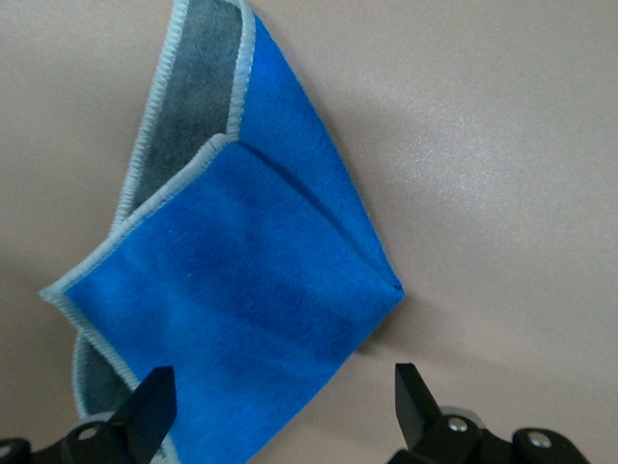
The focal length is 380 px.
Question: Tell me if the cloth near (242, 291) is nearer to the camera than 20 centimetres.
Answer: Yes

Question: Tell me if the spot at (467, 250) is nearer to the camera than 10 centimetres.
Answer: No

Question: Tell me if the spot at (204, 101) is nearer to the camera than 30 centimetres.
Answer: Yes

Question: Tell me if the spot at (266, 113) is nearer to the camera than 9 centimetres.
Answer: No

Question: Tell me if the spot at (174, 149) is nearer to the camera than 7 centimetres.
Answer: No

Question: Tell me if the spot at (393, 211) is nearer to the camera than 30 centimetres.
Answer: Yes

